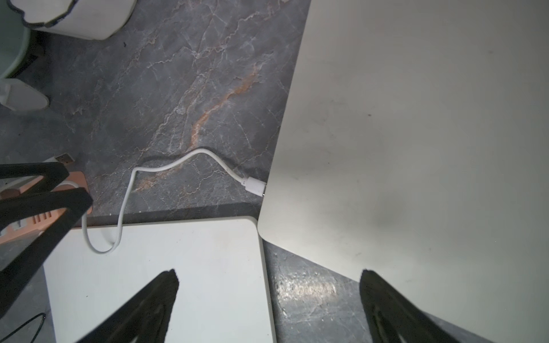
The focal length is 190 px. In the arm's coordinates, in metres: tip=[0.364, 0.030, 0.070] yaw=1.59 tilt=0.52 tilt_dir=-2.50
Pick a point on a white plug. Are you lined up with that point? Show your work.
White plug: pixel (254, 185)
Going straight down, the gripper lands at: (291, 241)
Error right in the picture ≈ -0.031 m
Error up in the picture ≈ 0.038 m
Picture right, in the arm's axes = (cos(yaw), sin(yaw)) = (cos(1.59), sin(1.59)) = (-0.019, 1.000)
Picture up, in the arm's axes = (-sin(yaw), cos(yaw)) = (-1.000, -0.019)
Move = error right · picture right + error up · picture up = -0.031 · (-0.019, 1.000) + 0.038 · (-1.000, -0.019) = (-0.037, -0.032) m
Goal = tip + move = (0.364, 0.030) + (-0.037, -0.032) = (0.327, -0.002) m
Length of the move = √((-0.037)² + (-0.032)²) = 0.049 m
Lined up (within 0.02 m)? 0.049 ≥ 0.02, so no
